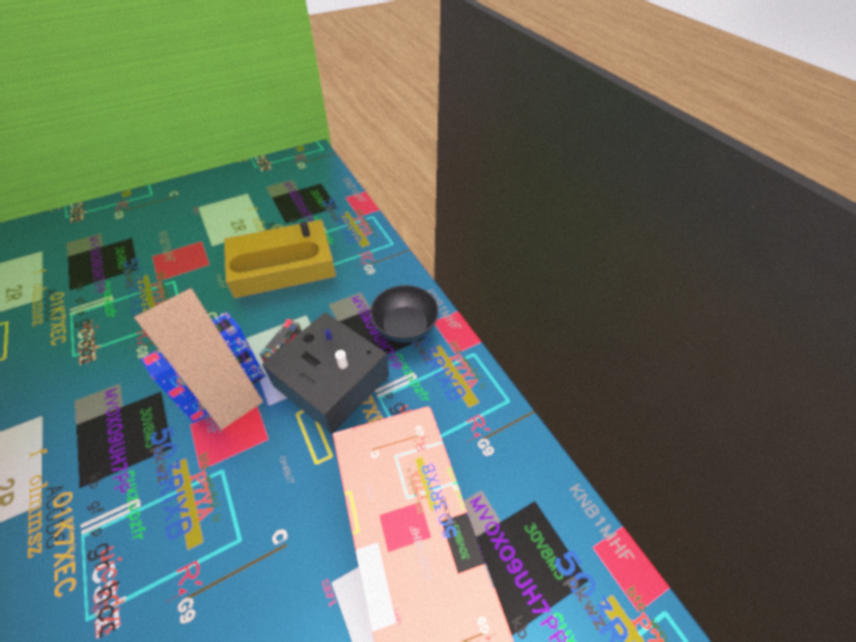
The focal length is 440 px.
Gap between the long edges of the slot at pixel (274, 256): 4.2 centimetres
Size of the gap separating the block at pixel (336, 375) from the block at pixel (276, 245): 11.6 centimetres
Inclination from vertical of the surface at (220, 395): 15°
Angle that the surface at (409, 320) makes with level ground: 0°
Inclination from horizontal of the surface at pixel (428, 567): 0°
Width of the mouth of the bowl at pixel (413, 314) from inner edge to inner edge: 9.4 centimetres
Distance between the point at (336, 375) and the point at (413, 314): 17.0 centimetres
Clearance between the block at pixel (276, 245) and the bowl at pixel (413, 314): 10.4 centimetres
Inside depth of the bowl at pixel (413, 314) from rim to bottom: 3.0 centimetres
